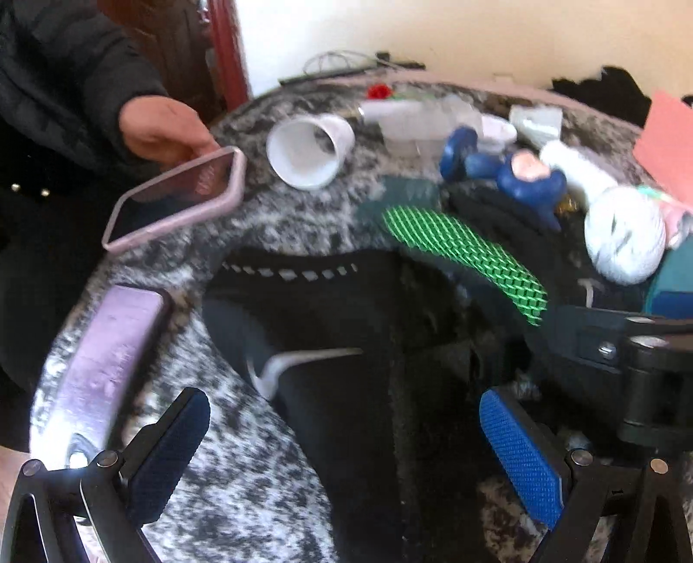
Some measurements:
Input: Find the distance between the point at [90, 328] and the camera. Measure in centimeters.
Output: 14.9
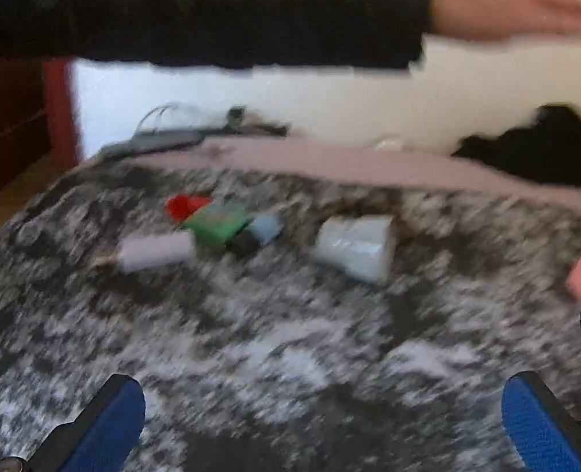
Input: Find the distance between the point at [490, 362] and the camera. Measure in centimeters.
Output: 27.8
